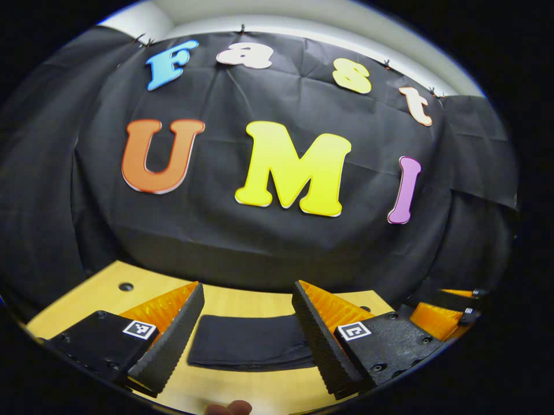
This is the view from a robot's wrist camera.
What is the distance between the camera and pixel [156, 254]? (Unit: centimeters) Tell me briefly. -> Pixel [156, 254] has a depth from the camera of 49.3 centimeters.
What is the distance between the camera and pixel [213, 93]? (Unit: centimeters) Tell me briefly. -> Pixel [213, 93] has a depth from the camera of 47.8 centimeters.
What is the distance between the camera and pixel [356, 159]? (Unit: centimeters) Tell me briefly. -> Pixel [356, 159] has a depth from the camera of 55.0 centimeters.
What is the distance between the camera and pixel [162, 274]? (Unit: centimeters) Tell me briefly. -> Pixel [162, 274] has a depth from the camera of 51.2 centimeters.
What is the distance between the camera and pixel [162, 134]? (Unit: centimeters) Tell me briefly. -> Pixel [162, 134] has a depth from the camera of 47.3 centimeters.
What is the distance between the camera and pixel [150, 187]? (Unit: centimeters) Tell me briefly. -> Pixel [150, 187] has a depth from the camera of 47.8 centimeters.
